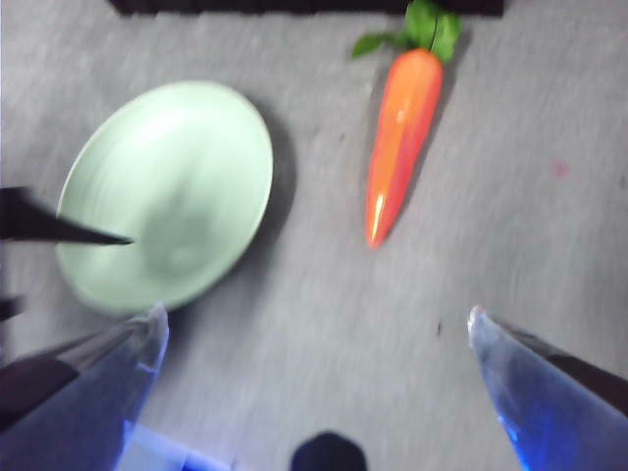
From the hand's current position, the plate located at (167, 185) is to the left.
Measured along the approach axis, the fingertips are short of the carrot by 19.9 cm.
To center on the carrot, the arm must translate right.
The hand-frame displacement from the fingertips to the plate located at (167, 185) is 13.5 cm left, 2.9 cm down and 26.4 cm forward.
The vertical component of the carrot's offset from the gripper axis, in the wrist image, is 3.0 cm up.
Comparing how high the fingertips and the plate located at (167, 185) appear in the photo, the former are lower.
